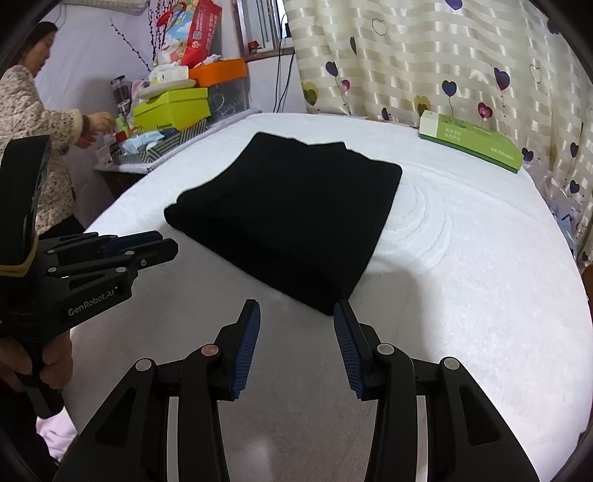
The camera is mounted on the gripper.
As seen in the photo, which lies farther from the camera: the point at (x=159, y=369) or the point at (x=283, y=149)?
The point at (x=283, y=149)
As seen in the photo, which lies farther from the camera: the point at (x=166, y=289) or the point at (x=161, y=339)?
The point at (x=166, y=289)
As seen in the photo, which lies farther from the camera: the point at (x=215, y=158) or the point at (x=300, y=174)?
The point at (x=215, y=158)
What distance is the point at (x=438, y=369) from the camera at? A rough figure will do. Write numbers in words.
Six centimetres
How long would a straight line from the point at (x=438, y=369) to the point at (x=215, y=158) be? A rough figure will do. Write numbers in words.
Forty-two centimetres
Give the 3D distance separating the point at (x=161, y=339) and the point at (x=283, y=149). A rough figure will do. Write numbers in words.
Twenty-eight centimetres
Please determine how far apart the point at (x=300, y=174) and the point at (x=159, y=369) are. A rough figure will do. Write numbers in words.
Twenty-four centimetres
